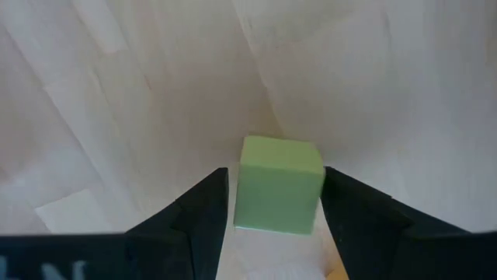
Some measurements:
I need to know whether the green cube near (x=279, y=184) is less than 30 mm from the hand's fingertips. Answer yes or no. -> yes
